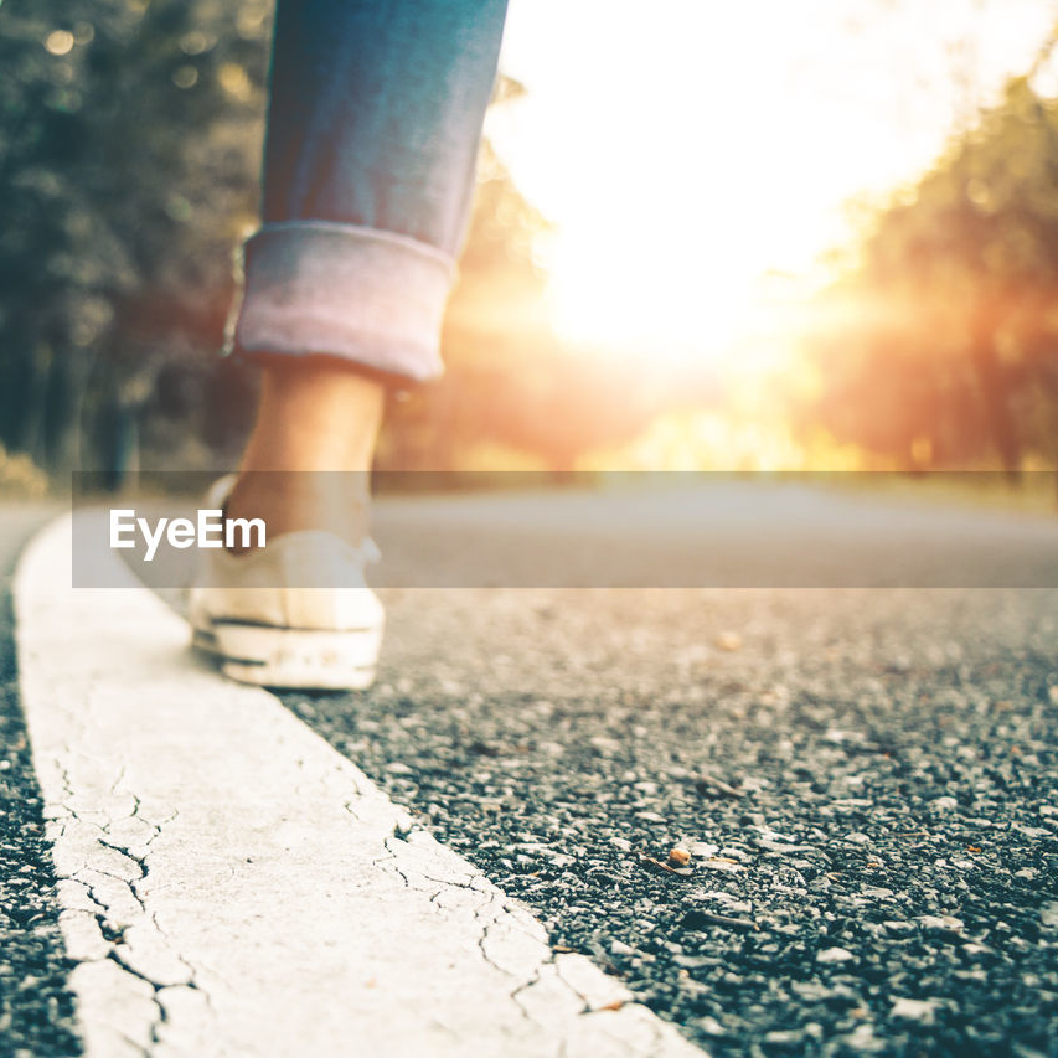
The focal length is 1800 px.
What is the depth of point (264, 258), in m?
1.02
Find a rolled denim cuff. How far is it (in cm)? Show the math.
Position in the image: (344, 298)
Edge pixels: (241, 282), (442, 311)
Size in the image = sqrt((442 - 241)^2 + (311 - 282)^2) = 203 px
True size: about 11.3 cm
Depth = focal length * true size / size in the image = 1800 * 11.3 / 203 = 100.2 cm
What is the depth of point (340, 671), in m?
0.98
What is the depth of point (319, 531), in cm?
102.0
